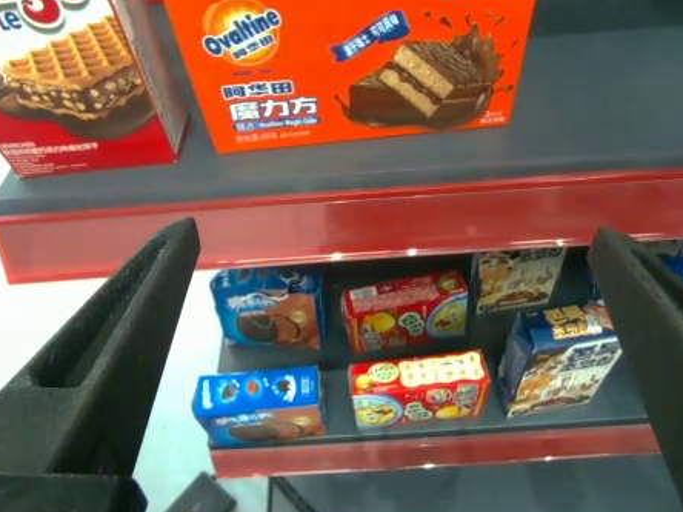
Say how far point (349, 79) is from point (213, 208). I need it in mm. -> Close to 95mm.
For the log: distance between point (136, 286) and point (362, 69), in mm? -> Somewhere around 183mm.
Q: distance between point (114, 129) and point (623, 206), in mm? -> ~270mm
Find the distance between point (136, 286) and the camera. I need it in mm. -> It's about 105mm away.
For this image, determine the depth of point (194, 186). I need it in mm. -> 266mm.
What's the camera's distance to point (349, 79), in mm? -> Close to 254mm.
